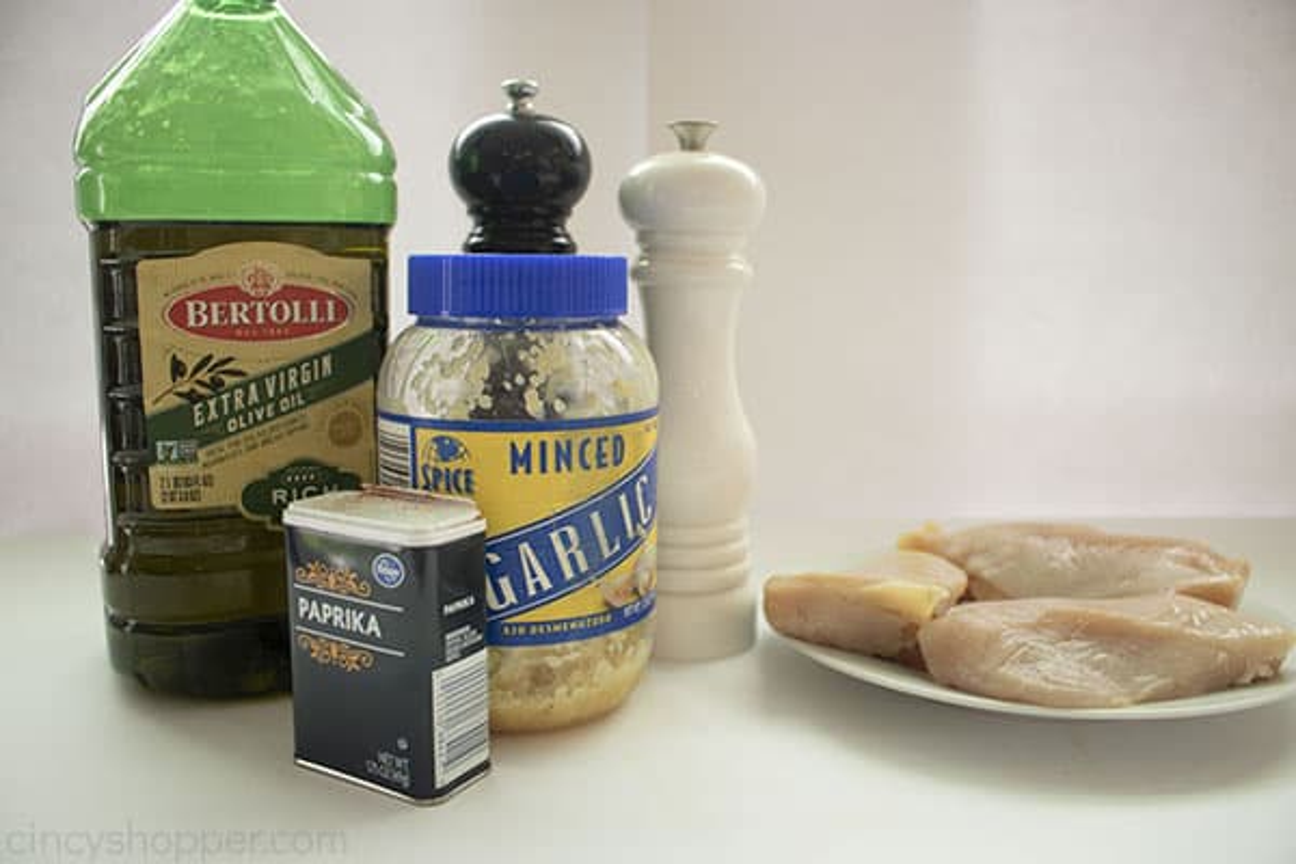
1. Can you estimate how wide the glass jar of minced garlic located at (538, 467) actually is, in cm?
10
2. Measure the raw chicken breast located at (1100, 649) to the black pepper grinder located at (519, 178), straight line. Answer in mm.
278
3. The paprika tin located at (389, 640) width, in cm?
7
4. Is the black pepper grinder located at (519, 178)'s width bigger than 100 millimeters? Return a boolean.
false
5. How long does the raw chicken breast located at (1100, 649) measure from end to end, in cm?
14
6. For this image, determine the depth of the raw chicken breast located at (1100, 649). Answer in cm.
68
